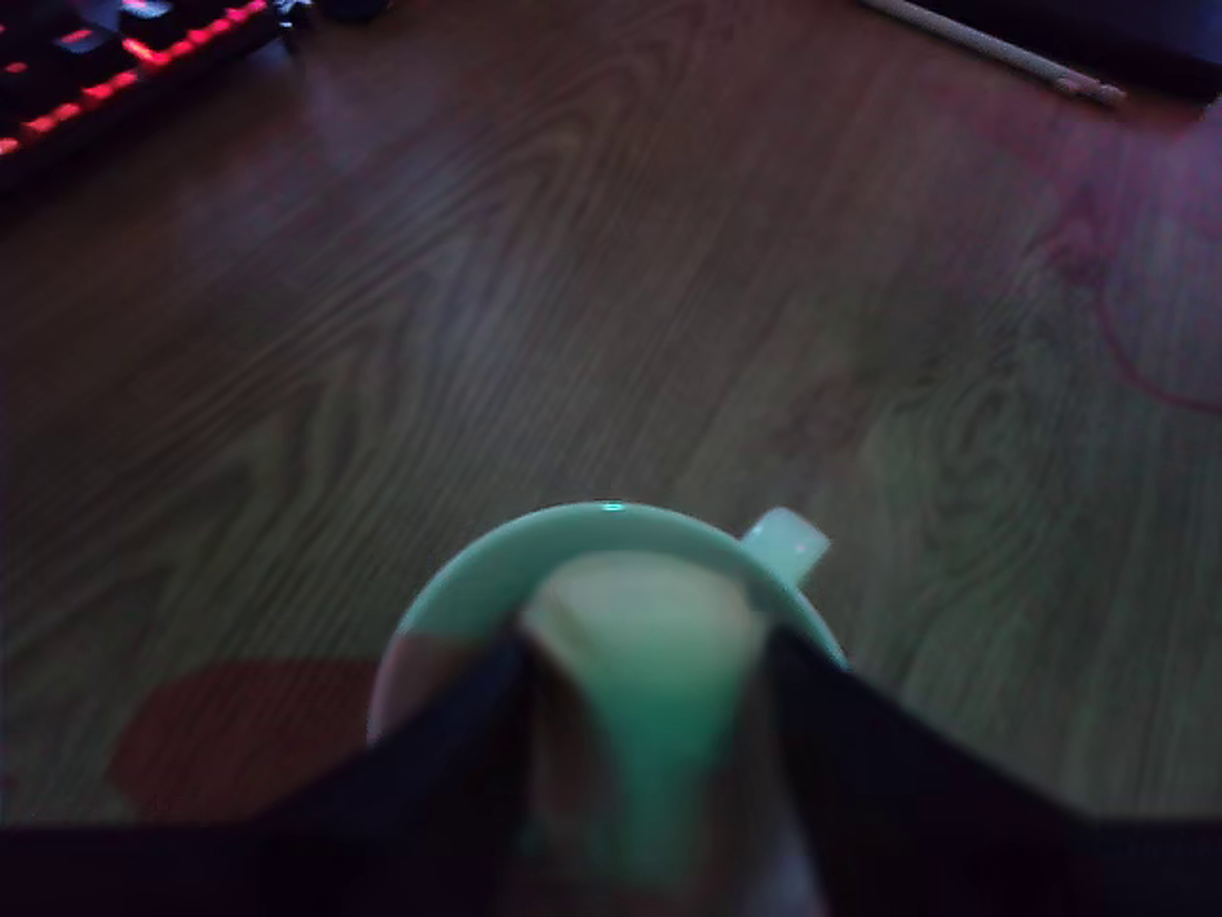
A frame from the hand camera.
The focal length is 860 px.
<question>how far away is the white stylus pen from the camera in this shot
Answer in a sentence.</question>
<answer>It's 0.407 m away.</answer>
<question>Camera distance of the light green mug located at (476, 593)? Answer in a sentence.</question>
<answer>It's roughly 0.159 m from the lens.</answer>
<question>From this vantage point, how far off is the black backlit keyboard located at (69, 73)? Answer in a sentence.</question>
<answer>I'd estimate 0.288 m.</answer>
